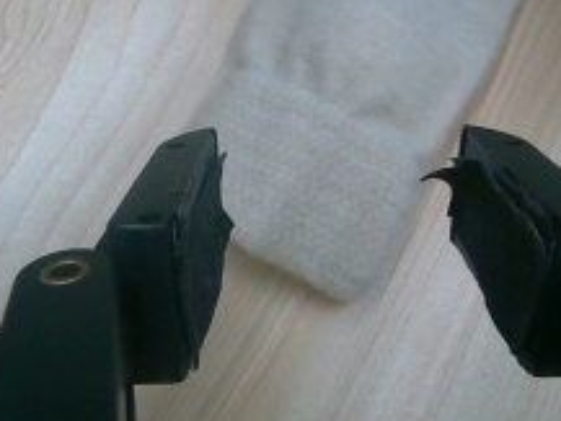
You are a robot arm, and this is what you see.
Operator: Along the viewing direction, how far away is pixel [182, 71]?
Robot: about 0.200 m
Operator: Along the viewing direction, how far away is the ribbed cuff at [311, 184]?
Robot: about 0.173 m
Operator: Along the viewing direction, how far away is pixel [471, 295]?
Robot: about 0.187 m
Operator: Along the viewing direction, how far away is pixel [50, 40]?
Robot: about 0.198 m
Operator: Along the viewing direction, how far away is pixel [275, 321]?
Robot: about 0.177 m
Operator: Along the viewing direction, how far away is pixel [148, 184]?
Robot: about 0.090 m
